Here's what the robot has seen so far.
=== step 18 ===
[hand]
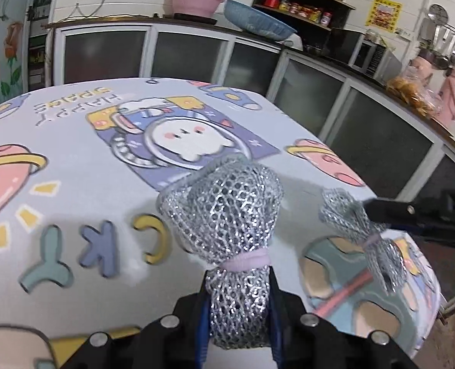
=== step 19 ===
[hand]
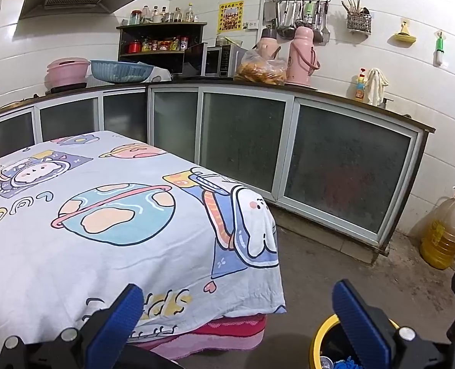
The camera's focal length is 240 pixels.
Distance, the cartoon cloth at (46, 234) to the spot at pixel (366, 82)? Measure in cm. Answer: ~143.4cm
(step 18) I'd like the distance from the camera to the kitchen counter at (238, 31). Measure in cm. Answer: ~121.4cm
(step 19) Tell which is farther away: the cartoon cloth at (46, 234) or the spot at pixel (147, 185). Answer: The spot at pixel (147, 185)
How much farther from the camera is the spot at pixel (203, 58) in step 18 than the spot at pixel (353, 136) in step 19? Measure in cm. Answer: 31.5cm
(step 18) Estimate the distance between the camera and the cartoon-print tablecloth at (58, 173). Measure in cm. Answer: ~22.6cm
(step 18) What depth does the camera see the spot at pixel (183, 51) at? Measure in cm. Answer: ~116.1cm
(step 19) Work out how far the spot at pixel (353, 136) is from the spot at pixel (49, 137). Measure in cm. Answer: ~170.4cm
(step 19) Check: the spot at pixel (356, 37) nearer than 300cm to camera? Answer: Yes
